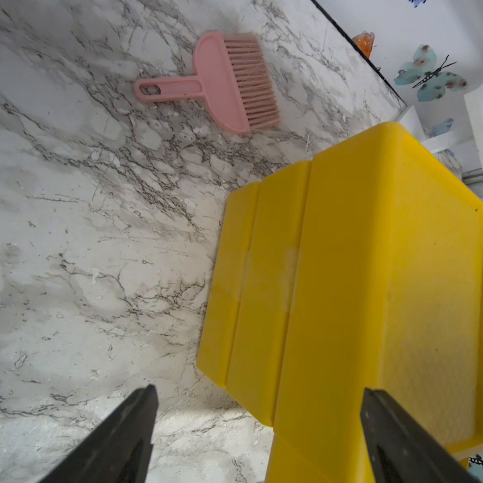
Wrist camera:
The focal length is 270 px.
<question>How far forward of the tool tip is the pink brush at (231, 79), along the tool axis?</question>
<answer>34.3 cm along the approach axis.</answer>
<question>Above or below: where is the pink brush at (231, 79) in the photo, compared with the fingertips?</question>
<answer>The pink brush at (231, 79) appears above the fingertips in the photo.</answer>
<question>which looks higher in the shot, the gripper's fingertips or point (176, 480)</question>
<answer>In the shot, the gripper's fingertips appear higher than point (176, 480).</answer>
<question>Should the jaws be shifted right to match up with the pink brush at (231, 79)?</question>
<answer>No.</answer>
